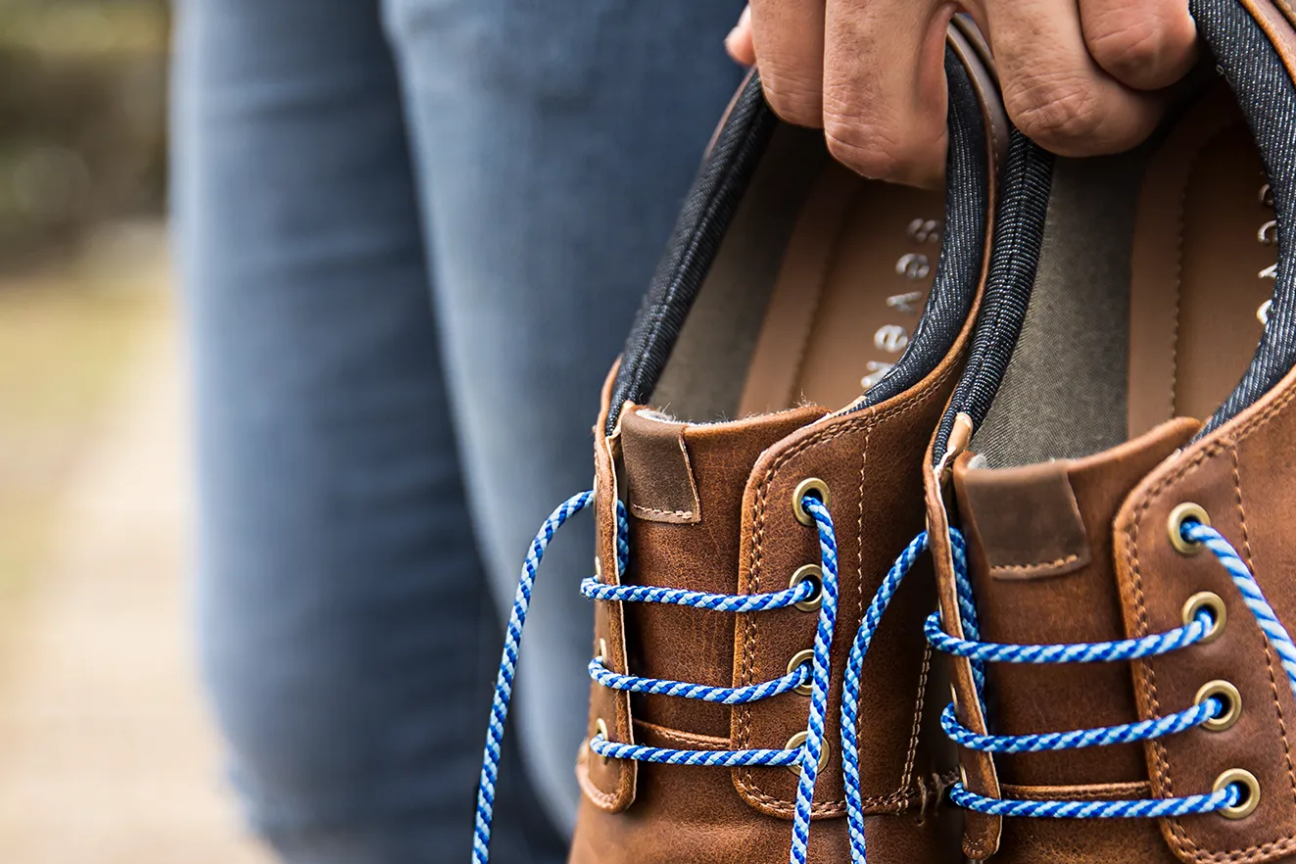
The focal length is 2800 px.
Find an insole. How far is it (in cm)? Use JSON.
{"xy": [1199, 266], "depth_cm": 60.6}
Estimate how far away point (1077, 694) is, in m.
0.530
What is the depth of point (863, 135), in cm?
53.8
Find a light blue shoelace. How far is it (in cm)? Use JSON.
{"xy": [1177, 809], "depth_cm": 52.9}
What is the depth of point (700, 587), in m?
0.555
